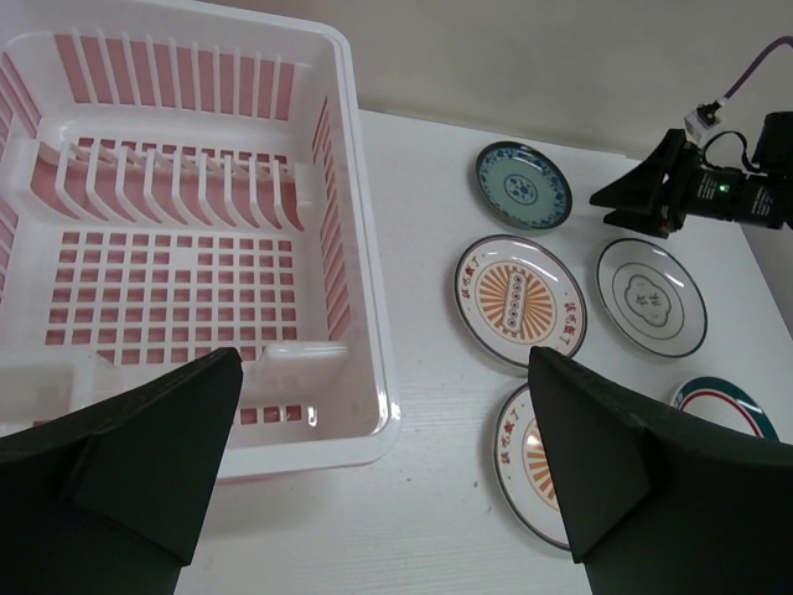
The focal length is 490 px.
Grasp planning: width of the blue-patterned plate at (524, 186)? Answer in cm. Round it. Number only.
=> 15
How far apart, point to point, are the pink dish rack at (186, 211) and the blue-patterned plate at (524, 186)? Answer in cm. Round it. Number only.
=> 45
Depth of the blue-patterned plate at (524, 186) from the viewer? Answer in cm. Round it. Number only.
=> 69
